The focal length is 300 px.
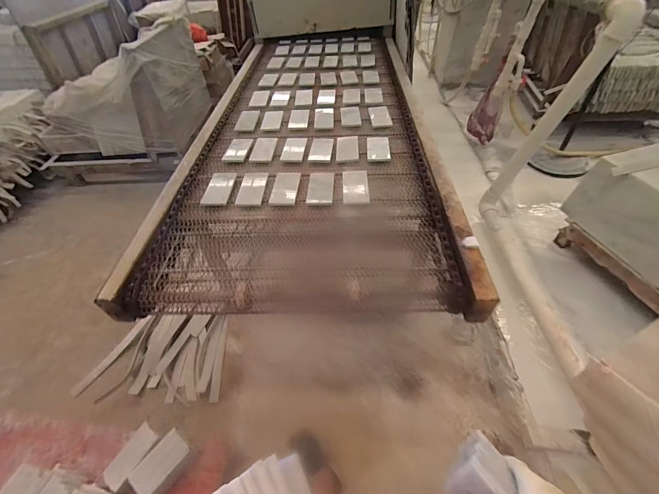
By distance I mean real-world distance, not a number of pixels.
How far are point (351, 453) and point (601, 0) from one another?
1956 mm

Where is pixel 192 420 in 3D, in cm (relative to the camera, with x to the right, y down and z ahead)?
(-52.8, 66.9, 116.6)

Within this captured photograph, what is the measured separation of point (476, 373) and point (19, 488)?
145.5 cm

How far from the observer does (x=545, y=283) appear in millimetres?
1563

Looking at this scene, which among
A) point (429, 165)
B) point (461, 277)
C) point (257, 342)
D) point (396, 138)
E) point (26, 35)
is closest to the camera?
point (461, 277)

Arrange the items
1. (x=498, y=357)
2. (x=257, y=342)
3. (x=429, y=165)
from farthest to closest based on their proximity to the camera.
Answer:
(x=257, y=342) > (x=498, y=357) > (x=429, y=165)

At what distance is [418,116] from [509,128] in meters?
1.637

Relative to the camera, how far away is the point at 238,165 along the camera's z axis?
1.007m

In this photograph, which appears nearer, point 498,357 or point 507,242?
point 498,357

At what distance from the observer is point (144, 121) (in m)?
1.791

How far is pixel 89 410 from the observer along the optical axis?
3.719ft

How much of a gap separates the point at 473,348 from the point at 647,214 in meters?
0.878

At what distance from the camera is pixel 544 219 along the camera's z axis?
1.763m

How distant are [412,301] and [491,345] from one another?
1.167ft

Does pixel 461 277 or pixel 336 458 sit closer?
pixel 461 277

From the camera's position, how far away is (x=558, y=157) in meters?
1.989

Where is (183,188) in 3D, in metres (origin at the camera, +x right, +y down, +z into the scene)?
(-0.453, -0.181, 0.938)

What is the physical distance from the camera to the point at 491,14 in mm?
1966

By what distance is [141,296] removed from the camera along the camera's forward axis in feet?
2.321

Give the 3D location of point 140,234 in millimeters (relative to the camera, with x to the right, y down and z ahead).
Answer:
(-522, -33, 834)

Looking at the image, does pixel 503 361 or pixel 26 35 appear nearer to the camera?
pixel 503 361

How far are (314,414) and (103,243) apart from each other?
1492mm

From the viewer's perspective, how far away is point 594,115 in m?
2.134
